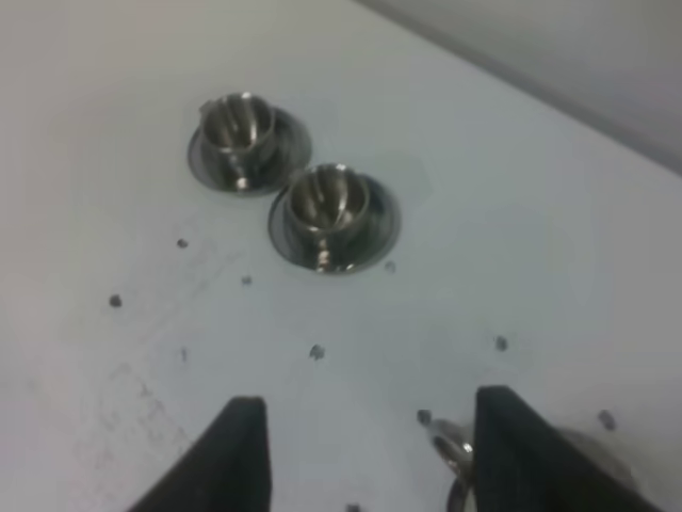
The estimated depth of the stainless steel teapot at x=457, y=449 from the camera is 41 centimeters.
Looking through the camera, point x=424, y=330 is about 45 centimeters away.
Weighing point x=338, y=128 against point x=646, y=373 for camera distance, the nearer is point x=646, y=373.
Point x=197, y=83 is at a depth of 58 centimeters.
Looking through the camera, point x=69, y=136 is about 56 centimeters away.
